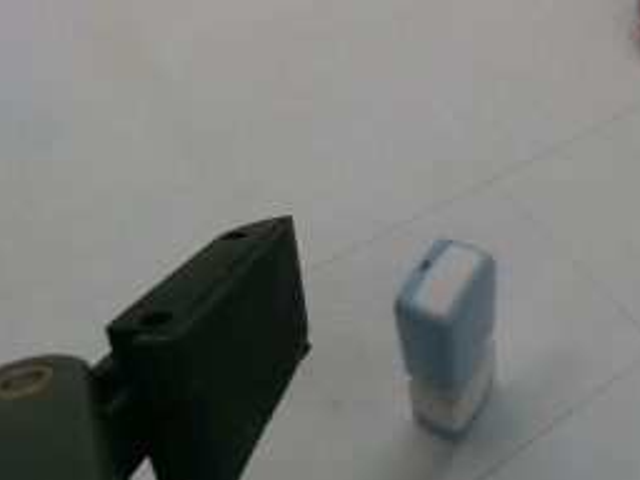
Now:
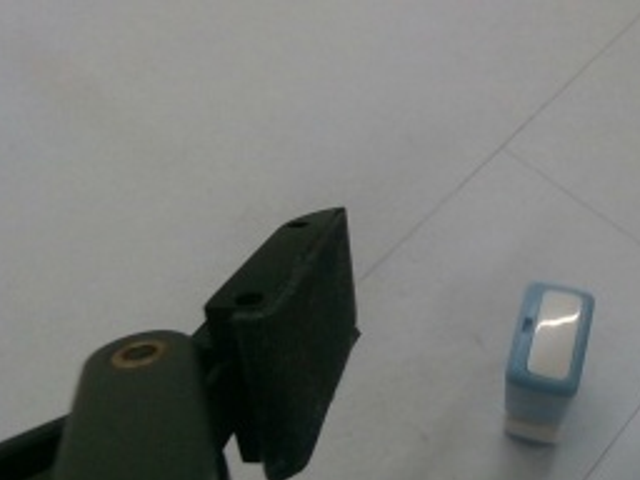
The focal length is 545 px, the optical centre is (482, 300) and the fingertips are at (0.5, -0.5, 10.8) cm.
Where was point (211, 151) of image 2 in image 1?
[237, 137]
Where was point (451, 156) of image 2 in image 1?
[441, 179]
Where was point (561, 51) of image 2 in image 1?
[565, 117]
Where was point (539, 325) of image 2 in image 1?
[436, 267]
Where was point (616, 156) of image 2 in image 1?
[592, 207]
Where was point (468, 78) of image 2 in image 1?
[477, 123]
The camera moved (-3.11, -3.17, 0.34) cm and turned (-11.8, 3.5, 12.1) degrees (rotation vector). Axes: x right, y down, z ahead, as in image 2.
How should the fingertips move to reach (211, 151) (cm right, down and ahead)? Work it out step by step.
Match in image 1: (237, 137)
Lens distortion: small
Without the rotation = (237, 137) rotated by (11.8, -3.5, -12.1) degrees = (129, 65)
Disparity in y = 65 − 151 = -86 px
Pixels from centre = 65 − 300 = -235 px
Depth = (focal length × move down − pixels from centre × move ahead) ÷ disparity = (545 × (-3.17) − (-235) × 0.34) ÷ (-86) = (-1727.65 − (-79.9)) ÷ (-86) = -1647.75 ÷ (-86) = 19.2 cm
Right of the camera ≈ -9.7 cm
Down from the camera ≈ -5.3 cm
Offset = (right, down, depth) − fingertips = (-9.7, -5.3, 19.2) − (0.5, -0.5, 10.8) = (-10.2, -4.8, 8.4) cm
Is that point where the fingertips would close? no
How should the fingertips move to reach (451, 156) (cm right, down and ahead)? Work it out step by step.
Match in image 1: (441, 179)
Lens distortion: small
Without the rotation = (441, 179) rotated by (11.8, -3.5, -12.1) degrees = (365, 69)
Disparity in y = 69 − 156 = -87 px
Pixels from centre = 69 − 300 = -231 px
Depth = (focal length × move down − pixels from centre × move ahead) ÷ disparity = (545 × (-3.17) − (-231) × 0.34) ÷ (-87) = (-1727.65 − (-78.54)) ÷ (-87) = -1649.11 ÷ (-87) = 19.0 cm
Right of the camera = (x − centre x) × depth ÷ focal length = (451 − 482) × 19.0 ÷ 545 = -1.1 cm
Down from the camera = (y − centre y) × depth ÷ focal length = (156 − 300) × 19.0 ÷ 545 = -5.0 cm
Offset = (right, down, depth) − fingertips = (-1.1, -5.0, 19.0) − (0.5, -0.5, 10.8) = (-1.6, -4.5, 8.2) cm
Is that point where the fingertips would close? no
